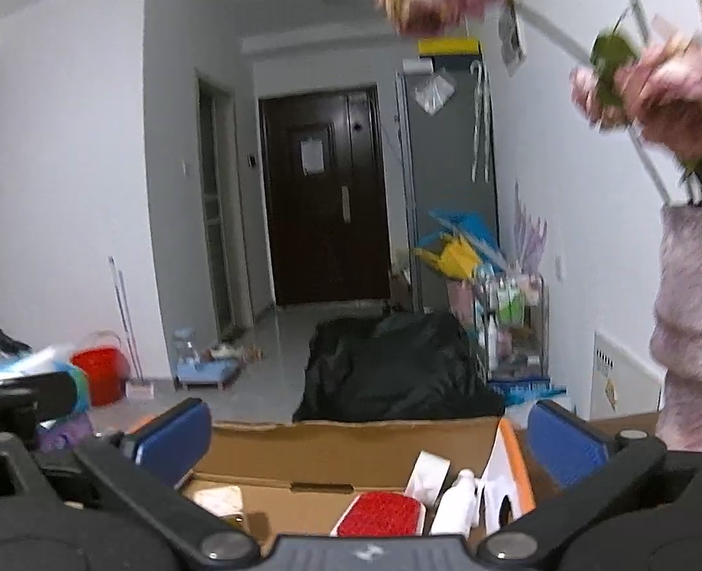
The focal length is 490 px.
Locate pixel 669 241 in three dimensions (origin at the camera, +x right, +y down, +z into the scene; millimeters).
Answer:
(270, -38, 350)

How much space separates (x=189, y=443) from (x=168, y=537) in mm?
59

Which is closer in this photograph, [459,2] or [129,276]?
[459,2]

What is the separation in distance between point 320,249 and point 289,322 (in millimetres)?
875

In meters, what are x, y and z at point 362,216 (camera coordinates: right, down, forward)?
(0.107, -0.659, 4.620)

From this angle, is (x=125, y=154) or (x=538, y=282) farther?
(x=125, y=154)

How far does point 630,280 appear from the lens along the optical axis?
1061 millimetres

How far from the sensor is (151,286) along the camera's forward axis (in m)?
2.62

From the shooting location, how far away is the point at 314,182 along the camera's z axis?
460.5cm

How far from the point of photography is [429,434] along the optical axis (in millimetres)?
390

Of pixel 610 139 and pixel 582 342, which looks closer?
pixel 610 139

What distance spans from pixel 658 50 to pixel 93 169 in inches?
115.31

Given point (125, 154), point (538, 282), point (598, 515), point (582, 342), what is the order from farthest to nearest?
point (125, 154) → point (538, 282) → point (582, 342) → point (598, 515)

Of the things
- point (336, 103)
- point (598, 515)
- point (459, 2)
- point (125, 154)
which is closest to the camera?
point (598, 515)

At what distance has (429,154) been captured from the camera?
9.223ft

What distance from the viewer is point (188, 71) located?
3.06 metres

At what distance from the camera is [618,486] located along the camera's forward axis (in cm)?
6.7

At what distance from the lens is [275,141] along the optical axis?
14.986ft

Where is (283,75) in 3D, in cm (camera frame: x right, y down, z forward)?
(-67.3, -204.3, 442.0)

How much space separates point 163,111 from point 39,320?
156.0 centimetres

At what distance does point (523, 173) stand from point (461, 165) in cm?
75.8

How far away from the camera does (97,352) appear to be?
2.59 m

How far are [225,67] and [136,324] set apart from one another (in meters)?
2.39
